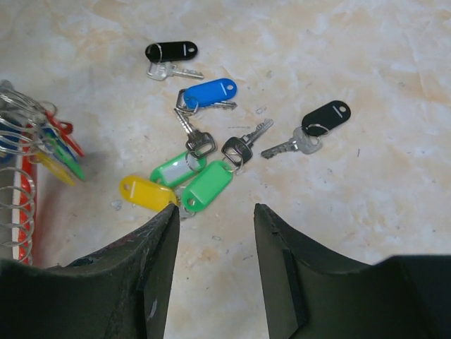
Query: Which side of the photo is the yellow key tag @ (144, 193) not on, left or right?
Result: right
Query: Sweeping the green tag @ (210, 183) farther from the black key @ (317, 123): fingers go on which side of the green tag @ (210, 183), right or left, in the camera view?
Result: right
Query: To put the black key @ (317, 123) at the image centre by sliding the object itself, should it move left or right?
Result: left
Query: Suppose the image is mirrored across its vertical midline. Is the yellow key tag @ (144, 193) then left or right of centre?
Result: right
